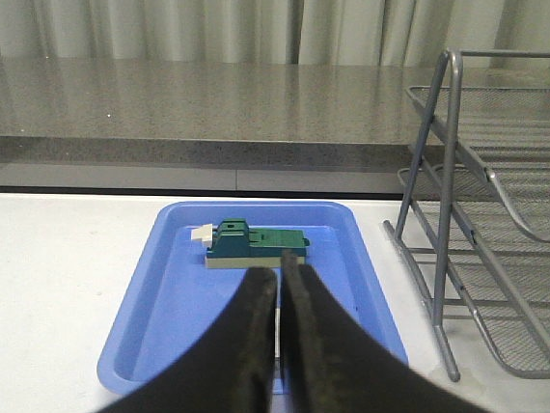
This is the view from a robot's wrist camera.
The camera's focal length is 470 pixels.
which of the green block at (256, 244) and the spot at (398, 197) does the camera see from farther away The more distant is the spot at (398, 197).
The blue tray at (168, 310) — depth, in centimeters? Around 50.1 centimeters.
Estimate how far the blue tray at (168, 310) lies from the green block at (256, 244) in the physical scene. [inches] About 4.9 inches.
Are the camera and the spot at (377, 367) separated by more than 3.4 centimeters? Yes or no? Yes
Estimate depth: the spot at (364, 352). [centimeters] Roughly 7.8 centimeters.
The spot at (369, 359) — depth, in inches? The spot at (369, 359) sits about 3.0 inches away.
